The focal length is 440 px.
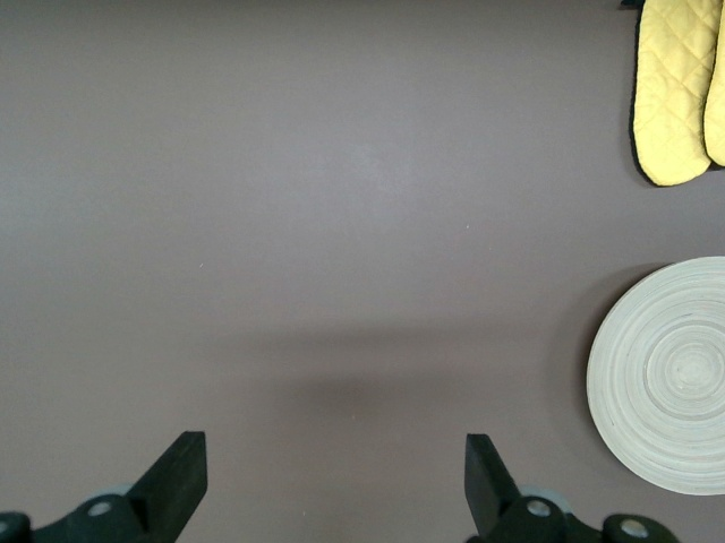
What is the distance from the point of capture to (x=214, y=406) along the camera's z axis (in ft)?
1.89

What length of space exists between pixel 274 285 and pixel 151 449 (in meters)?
0.28

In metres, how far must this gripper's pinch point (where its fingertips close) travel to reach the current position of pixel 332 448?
0.45

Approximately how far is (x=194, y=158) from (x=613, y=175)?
524 mm

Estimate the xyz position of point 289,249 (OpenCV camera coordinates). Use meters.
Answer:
(-0.097, -0.034, 0.556)

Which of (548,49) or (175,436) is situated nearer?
(548,49)

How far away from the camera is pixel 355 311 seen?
1.839 ft

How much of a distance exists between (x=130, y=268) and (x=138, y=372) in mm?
138

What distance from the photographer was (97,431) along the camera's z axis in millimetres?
583

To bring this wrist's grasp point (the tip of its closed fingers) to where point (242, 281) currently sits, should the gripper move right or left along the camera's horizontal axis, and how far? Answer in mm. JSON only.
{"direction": "left", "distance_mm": 147}

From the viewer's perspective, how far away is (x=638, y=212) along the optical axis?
54.5 cm

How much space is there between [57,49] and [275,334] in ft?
1.47

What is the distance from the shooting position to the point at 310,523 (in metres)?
0.59

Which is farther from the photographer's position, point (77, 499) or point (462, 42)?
point (77, 499)

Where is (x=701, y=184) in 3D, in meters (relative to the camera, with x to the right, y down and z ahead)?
(0.417, -0.114, 0.541)

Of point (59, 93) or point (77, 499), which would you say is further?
point (77, 499)

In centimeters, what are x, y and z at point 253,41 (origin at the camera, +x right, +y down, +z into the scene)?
(-13.9, -29.0, 53.6)

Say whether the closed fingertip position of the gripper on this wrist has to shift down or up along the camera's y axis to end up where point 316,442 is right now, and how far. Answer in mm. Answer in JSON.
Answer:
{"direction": "down", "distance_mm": 157}

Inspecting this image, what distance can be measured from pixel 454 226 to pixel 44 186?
0.53 meters

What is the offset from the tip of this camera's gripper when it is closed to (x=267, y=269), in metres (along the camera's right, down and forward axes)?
(-0.114, -0.071, 0.394)

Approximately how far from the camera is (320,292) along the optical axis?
1.835ft

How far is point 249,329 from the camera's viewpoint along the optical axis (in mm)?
565

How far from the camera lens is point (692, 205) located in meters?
0.54

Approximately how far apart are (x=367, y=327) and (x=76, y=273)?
1.261 feet

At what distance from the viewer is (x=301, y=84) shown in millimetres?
539
